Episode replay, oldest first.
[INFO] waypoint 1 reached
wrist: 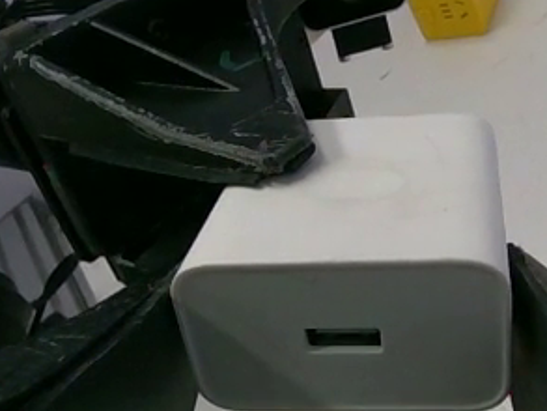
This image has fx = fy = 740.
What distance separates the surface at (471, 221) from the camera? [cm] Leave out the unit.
11.5
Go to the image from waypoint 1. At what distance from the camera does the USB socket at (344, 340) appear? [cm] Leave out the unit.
12.0
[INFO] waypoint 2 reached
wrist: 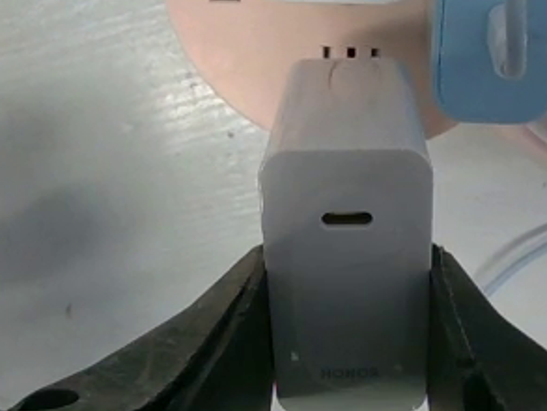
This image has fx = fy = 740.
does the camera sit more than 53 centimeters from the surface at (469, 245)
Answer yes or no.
no
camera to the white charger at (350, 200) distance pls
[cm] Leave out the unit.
12.0
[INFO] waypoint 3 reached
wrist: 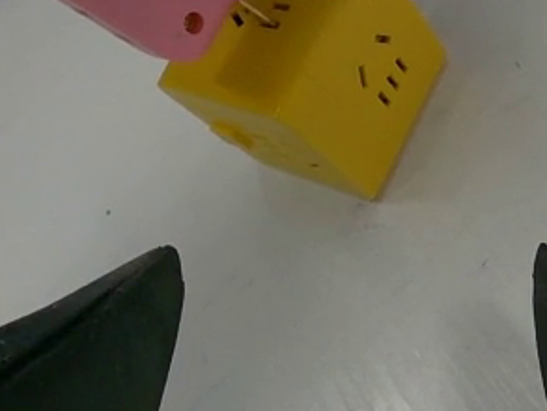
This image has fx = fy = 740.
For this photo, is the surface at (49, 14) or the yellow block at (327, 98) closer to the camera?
yellow block at (327, 98)
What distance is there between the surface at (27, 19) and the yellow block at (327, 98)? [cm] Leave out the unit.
27.3
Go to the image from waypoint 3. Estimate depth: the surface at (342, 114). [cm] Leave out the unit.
21.8
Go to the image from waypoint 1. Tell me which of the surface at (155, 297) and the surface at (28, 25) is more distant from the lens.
surface at (28, 25)
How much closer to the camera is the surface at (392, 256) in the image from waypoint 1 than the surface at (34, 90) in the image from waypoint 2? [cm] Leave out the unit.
13.6
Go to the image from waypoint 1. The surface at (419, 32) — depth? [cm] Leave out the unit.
65.2
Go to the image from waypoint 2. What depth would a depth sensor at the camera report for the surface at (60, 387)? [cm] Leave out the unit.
8.6
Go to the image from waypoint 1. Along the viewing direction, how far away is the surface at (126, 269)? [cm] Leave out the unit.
20.3
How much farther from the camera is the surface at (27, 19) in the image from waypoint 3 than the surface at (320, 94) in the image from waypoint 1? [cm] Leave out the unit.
17.5
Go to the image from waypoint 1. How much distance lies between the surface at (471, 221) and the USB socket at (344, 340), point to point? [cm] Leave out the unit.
2.8
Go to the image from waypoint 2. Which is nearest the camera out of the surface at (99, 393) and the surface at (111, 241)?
surface at (99, 393)
